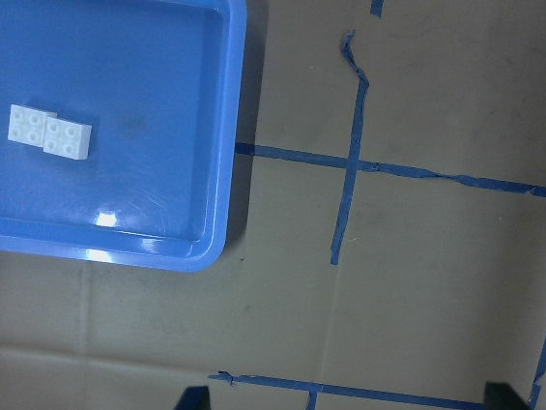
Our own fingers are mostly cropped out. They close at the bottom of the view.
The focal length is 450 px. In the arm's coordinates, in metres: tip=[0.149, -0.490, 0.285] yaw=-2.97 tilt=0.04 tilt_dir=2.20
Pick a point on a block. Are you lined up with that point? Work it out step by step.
Block: pixel (68, 139)
Going straight down, the gripper lands at: (318, 247)
Offset right in the image ≈ -0.227 m
Offset up in the image ≈ 0.111 m
Image right, in the arm's axes = (cos(yaw), sin(yaw)) = (cos(-2.97), sin(-2.97)) = (-0.985, -0.171)
Image up, in the arm's axes = (-sin(yaw), cos(yaw)) = (0.171, -0.985)
Move = offset right · image right + offset up · image up = -0.227 · (-0.985, -0.171) + 0.111 · (0.171, -0.985) = (0.243, -0.071) m
Goal = tip + move = (0.149, -0.490) + (0.243, -0.071) = (0.392, -0.561) m
Length of the move = √(0.243² + (-0.071)²) = 0.253 m
Lined up (within 0.02 m)? 0.253 ≥ 0.02, so no
